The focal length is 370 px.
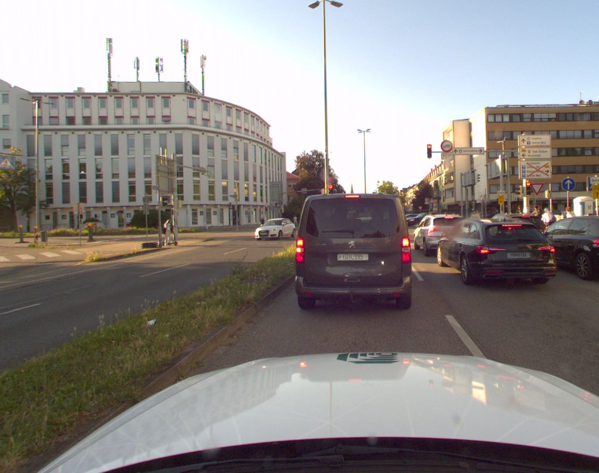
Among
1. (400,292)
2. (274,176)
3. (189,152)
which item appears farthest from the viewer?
(274,176)

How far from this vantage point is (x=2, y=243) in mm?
35920

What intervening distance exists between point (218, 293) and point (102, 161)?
6297 centimetres

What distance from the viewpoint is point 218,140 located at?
63.5 metres

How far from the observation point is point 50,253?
24982mm

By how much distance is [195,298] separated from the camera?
21.8 ft

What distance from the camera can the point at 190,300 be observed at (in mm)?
6434

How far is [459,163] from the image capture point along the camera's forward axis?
61.8 metres

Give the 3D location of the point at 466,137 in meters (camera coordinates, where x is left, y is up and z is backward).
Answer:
(-30.00, 17.45, -61.41)

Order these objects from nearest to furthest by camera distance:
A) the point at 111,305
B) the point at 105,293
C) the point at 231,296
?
the point at 231,296 → the point at 111,305 → the point at 105,293

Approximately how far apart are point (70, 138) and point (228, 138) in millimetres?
22651

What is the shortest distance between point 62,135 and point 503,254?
69.7m

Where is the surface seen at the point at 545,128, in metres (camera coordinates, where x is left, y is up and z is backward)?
(-39.24, 16.96, -52.32)

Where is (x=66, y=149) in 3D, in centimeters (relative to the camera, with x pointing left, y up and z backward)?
(3452, 1322, -6238)

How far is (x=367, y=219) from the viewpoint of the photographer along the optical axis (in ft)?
18.3

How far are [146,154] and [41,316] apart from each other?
5943 cm

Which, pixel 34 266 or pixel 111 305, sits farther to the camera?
pixel 34 266

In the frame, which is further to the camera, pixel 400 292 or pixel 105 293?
pixel 105 293

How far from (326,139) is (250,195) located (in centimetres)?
4894

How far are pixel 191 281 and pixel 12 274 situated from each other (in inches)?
353

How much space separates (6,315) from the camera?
24.0 feet

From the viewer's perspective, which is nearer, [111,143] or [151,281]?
[151,281]

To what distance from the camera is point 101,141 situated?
61.8m
